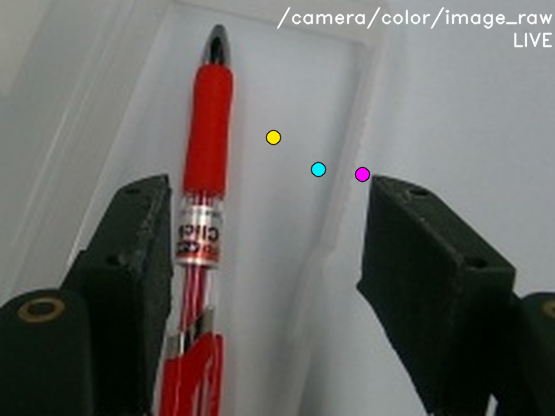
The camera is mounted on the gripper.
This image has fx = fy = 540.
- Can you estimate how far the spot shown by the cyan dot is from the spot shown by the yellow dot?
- 17 millimetres
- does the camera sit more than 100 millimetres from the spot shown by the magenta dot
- Yes
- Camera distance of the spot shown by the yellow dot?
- 161 millimetres
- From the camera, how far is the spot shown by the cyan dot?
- 159 millimetres
